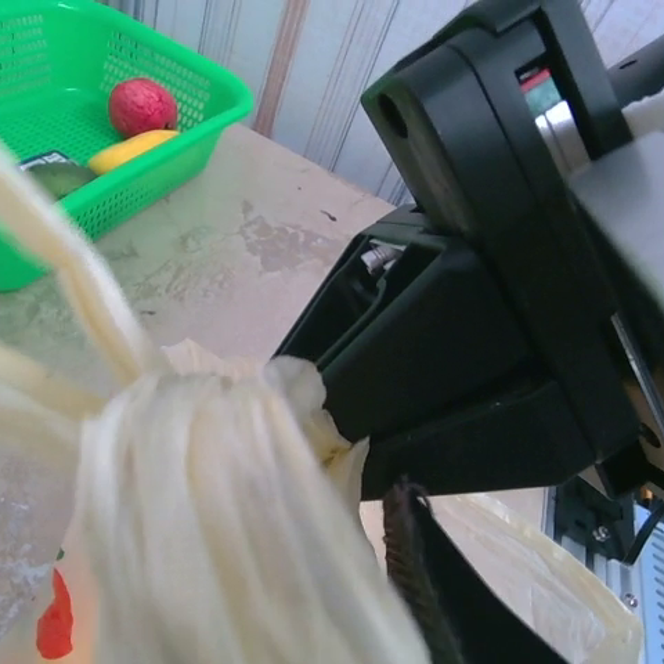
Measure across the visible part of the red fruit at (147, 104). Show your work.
Physical span ≈ 6.8 cm
Edge pixels: (110, 112), (174, 99)
Span in the image = √((174 − 110)² + (112 − 99)²) = 65 px
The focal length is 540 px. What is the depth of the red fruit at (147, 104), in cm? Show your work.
Depth = focal length × physical span ÷ span in the image = 540 × 6.8 ÷ 65 = 56.5 cm
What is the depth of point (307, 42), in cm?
69.0
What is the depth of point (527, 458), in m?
0.089
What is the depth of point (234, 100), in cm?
57.5
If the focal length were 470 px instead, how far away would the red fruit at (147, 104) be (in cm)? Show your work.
Depth = focal length × physical span ÷ span in the image = 470 × 6.8 ÷ 65 = 49.2 cm
